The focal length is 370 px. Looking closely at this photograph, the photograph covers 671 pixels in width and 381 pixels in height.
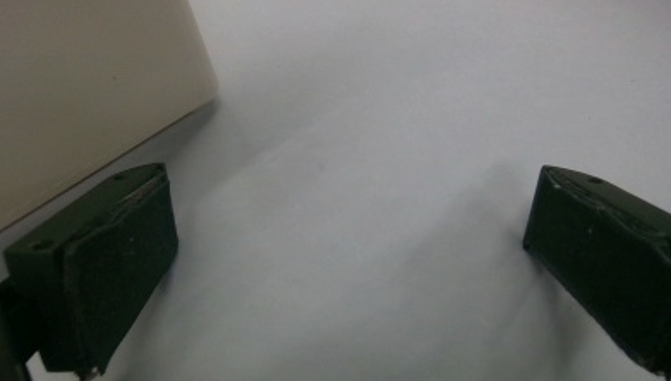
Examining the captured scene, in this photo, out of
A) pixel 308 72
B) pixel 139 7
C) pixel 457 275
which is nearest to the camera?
pixel 139 7

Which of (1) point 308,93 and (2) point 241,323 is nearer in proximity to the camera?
(2) point 241,323

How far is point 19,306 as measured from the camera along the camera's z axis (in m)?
0.053

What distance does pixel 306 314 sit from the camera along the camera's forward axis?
0.089 m

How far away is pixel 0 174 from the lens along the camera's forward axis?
0.254 ft

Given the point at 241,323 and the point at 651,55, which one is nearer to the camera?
the point at 241,323

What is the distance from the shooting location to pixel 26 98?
0.231ft

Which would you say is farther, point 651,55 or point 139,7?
point 651,55

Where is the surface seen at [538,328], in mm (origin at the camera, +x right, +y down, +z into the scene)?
(49, 33, 91)

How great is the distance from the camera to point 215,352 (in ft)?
0.276

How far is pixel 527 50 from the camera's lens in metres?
0.127

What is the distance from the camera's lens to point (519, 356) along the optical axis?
88 mm

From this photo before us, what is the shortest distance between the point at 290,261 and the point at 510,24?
0.367ft

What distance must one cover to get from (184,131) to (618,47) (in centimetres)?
14.7

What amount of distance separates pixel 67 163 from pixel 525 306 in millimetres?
117

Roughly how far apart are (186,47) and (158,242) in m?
0.047

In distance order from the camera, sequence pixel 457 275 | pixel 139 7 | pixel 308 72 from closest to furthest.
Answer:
1. pixel 139 7
2. pixel 457 275
3. pixel 308 72

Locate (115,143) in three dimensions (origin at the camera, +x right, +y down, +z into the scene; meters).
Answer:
(-0.056, -0.012, 0.094)

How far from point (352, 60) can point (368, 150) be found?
0.033 meters

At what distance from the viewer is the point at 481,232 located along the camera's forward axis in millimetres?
100

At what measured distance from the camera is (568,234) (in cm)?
7.1

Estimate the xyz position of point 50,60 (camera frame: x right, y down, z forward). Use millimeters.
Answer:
(-54, -25, 69)

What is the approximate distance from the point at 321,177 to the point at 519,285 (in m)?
0.058
